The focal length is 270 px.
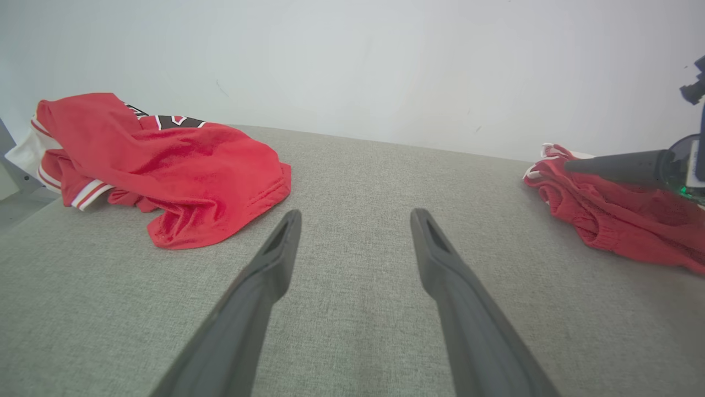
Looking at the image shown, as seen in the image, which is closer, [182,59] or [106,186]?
[106,186]

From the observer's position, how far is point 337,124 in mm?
635

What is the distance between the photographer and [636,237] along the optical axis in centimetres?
24.7

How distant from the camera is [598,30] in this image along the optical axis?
1.601 feet

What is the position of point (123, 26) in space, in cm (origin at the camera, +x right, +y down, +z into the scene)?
(-50.1, -40.1, 54.7)

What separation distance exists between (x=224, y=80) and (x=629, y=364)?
2.516 feet

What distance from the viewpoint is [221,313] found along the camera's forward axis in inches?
2.53

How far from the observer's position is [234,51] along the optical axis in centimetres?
56.4

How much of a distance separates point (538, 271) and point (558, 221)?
0.323 ft

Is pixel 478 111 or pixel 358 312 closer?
pixel 358 312

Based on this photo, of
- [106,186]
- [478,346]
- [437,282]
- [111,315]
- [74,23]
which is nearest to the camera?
[478,346]

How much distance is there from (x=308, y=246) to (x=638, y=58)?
29.73 inches

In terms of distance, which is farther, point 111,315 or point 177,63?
point 177,63

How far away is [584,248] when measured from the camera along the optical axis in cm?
26.6

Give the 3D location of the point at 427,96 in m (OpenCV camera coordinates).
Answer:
(0.162, -0.252, 0.586)

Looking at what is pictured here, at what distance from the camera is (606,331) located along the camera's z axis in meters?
0.199

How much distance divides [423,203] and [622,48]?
592 mm

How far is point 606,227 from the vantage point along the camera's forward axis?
10.11 inches

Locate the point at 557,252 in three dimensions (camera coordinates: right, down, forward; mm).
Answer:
(201, 41, 258)

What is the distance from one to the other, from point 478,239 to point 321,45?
50.6cm

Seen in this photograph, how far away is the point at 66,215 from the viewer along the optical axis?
25.3 centimetres

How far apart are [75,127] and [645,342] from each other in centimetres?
53.5

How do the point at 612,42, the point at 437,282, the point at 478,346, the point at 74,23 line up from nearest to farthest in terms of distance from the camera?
1. the point at 478,346
2. the point at 437,282
3. the point at 612,42
4. the point at 74,23
